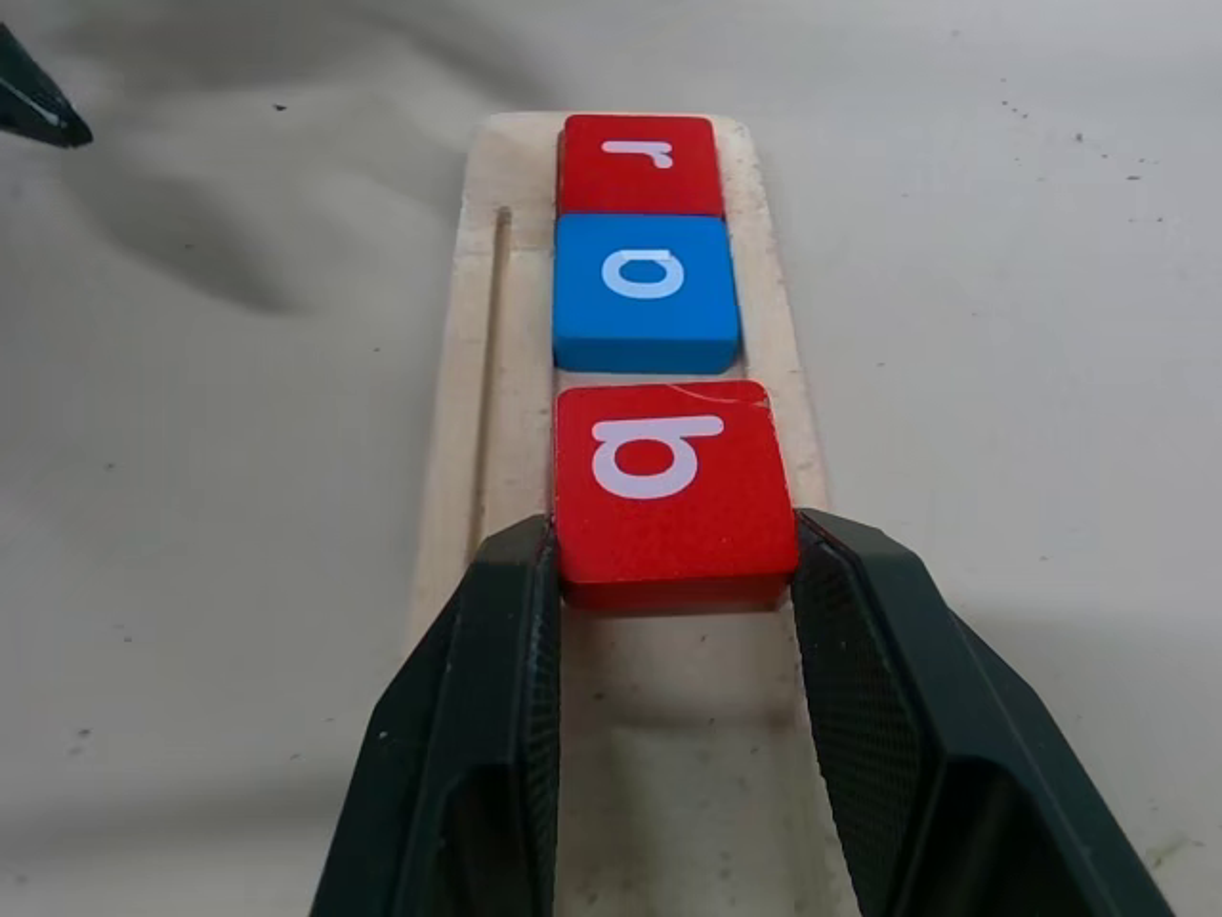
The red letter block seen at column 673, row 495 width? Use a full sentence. Measured across, the red letter block seen at column 673, row 495 comes to 0.030 m.
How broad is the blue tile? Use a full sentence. For the blue tile, the width is 0.031 m.
